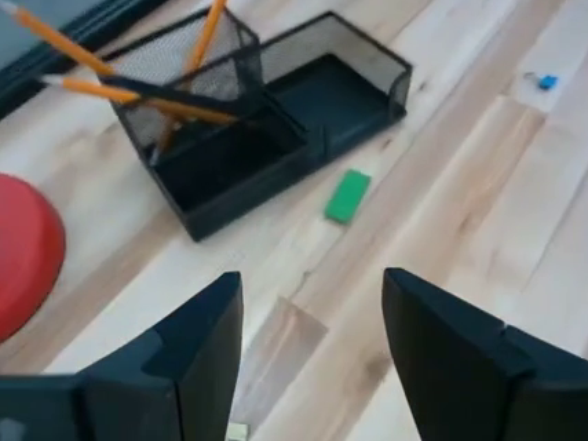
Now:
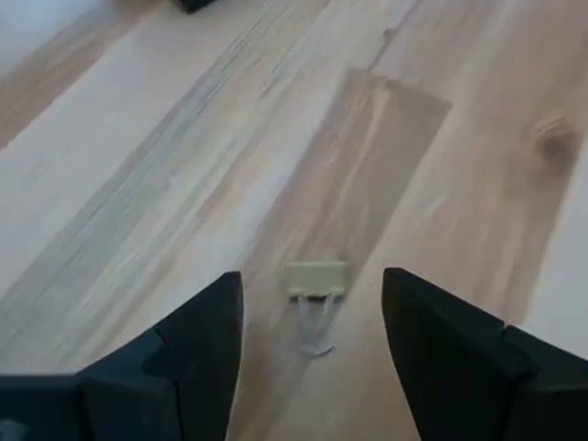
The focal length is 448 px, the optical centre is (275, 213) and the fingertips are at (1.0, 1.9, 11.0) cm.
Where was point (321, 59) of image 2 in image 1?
[266, 287]
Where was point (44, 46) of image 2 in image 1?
[113, 256]
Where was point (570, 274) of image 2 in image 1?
out of view
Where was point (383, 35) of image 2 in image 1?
[303, 275]
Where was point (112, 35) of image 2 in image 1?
[151, 253]
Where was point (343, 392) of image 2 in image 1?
out of view
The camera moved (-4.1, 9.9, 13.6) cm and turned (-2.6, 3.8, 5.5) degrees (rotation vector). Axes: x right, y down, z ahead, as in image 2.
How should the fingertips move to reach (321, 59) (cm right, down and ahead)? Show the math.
Match in image 1: (266, 287)
Lens distortion: small
With the camera's turn undone = (266, 287) rotated by (2.6, -3.8, -5.5) degrees = (243, 268)
Shift in y = 268 - 59 = 209 px
Pixels from centre = 268 - 213 = 55 px
Depth = (focal length * move down - pixels from centre * move ahead) / shift = (448 * 9.9 - 55 * 13.6) / 209 = (4435.2 - 748) / 209 = 3687.2 / 209 = 17.6 cm
Right of the camera = (x - centre x) * depth / focal length = (321 - 275) * 17.6 / 448 = 1.8 cm
Down from the camera = (y - centre y) * depth / focal length = (59 - 213) * 17.6 / 448 = -6.0 cm
Offset = (right, down, depth) - fingertips = (1.8, -6.0, 17.6) - (1.0, 1.9, 11.0) = (0.8, -7.9, 6.6) cm
Between the fingers? no
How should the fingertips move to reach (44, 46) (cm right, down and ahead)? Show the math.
Match in image 1: (113, 256)
Lens distortion: small
With the camera's turn undone = (113, 256) rotated by (2.6, -3.8, -5.5) degrees = (83, 254)
Shift in y = 254 - 46 = 208 px
Pixels from centre = 254 - 213 = 41 px
Depth = (focal length * move down - pixels from centre * move ahead) / shift = (448 * 9.9 - 41 * 13.6) / 208 = (4435.2 - 557.6) / 208 = 3877.6 / 208 = 18.6 cm
Right of the camera: about -9.7 cm
Down from the camera: about -7.1 cm
Offset = (right, down, depth) - fingertips = (-9.7, -7.1, 18.6) - (1.0, 1.9, 11.0) = (-10.7, -9.0, 7.6) cm
Between the fingers? no
